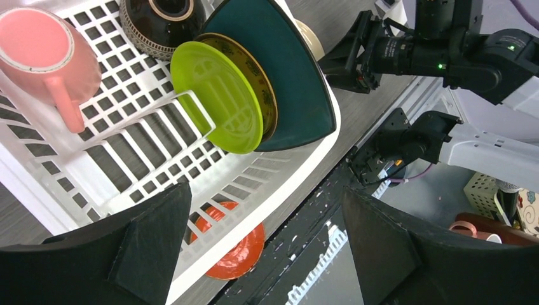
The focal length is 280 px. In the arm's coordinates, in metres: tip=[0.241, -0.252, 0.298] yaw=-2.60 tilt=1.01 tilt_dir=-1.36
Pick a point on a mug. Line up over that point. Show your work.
Mug: pixel (49, 65)
Going straight down, the gripper lands at: (178, 175)
Error right in the picture ≈ -0.130 m
Error up in the picture ≈ 0.100 m
Picture right, in the arm's axes = (cos(yaw), sin(yaw)) = (cos(-2.60), sin(-2.60)) = (-0.857, -0.516)
Picture up, in the arm's axes = (-sin(yaw), cos(yaw)) = (0.516, -0.857)
Move = error right · picture right + error up · picture up = -0.130 · (-0.857, -0.516) + 0.100 · (0.516, -0.857) = (0.163, -0.019) m
Goal = tip + move = (0.241, -0.252) + (0.163, -0.019) = (0.404, -0.271) m
Length of the move = √(0.163² + (-0.019)²) = 0.164 m
Lined up before moving (within 0.02 m)? 0.164 ≥ 0.02, so no
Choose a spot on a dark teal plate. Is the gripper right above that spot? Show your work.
Dark teal plate: pixel (253, 21)
Going straight down, the gripper lands at: (178, 175)
Error right in the picture ≈ 0.044 m
Error up in the picture ≈ 0.161 m
Picture right, in the arm's axes = (cos(yaw), sin(yaw)) = (cos(-2.60), sin(-2.60)) = (-0.857, -0.516)
Picture up, in the arm's axes = (-sin(yaw), cos(yaw)) = (0.516, -0.857)
Move = error right · picture right + error up · picture up = 0.044 · (-0.857, -0.516) + 0.161 · (0.516, -0.857) = (0.045, -0.161) m
Goal = tip + move = (0.241, -0.252) + (0.045, -0.161) = (0.286, -0.413) m
Length of the move = √(0.045² + (-0.161)²) = 0.167 m
Lined up (within 0.02 m)? 0.167 ≥ 0.02, so no
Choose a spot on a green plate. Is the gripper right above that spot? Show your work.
Green plate: pixel (204, 73)
Going straight down, the gripper lands at: (178, 175)
Error right in the picture ≈ 0.011 m
Error up in the picture ≈ 0.122 m
Picture right, in the arm's axes = (cos(yaw), sin(yaw)) = (cos(-2.60), sin(-2.60)) = (-0.857, -0.516)
Picture up, in the arm's axes = (-sin(yaw), cos(yaw)) = (0.516, -0.857)
Move = error right · picture right + error up · picture up = 0.011 · (-0.857, -0.516) + 0.122 · (0.516, -0.857) = (0.054, -0.110) m
Goal = tip + move = (0.241, -0.252) + (0.054, -0.110) = (0.295, -0.362) m
Length of the move = √(0.054² + (-0.110)²) = 0.123 m
Lined up (within 0.02 m)? 0.123 ≥ 0.02, so no
